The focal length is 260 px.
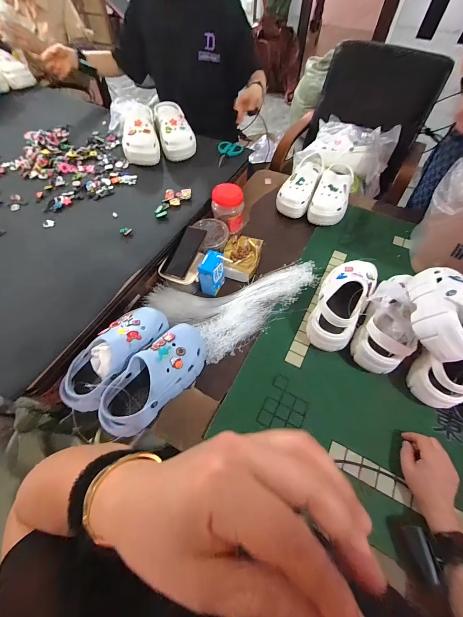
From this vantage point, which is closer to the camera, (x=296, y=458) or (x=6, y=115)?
(x=296, y=458)

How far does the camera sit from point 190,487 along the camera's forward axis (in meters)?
0.120

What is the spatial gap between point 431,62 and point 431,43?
3.968 ft

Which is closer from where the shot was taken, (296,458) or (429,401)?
(296,458)

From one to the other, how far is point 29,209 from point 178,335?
598 millimetres

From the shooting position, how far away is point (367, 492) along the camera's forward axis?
0.476 m

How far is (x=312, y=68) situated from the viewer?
1930 millimetres

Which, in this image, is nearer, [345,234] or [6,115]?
[345,234]

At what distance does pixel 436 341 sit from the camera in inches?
17.42

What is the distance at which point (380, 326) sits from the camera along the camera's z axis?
1.810ft

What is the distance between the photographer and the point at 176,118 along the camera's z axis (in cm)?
82.7

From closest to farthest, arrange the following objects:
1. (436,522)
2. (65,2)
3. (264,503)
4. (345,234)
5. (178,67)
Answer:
(264,503) < (436,522) < (345,234) < (178,67) < (65,2)

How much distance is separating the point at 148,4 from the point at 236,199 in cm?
81.1

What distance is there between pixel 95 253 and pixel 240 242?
0.398 metres

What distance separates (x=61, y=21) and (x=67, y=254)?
1445 mm

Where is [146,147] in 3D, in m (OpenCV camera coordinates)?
(-0.262, -0.497, 0.795)

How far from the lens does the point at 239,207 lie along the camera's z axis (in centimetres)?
76.4

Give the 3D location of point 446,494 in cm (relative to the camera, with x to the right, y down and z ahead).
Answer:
(37.2, 32.2, 44.5)

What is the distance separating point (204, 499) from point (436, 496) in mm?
551

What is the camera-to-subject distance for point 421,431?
538mm

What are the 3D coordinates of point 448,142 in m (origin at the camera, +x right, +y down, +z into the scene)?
(0.713, -0.545, 0.843)

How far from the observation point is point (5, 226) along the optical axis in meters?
0.697

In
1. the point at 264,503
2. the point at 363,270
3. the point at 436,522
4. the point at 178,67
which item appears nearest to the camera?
the point at 264,503
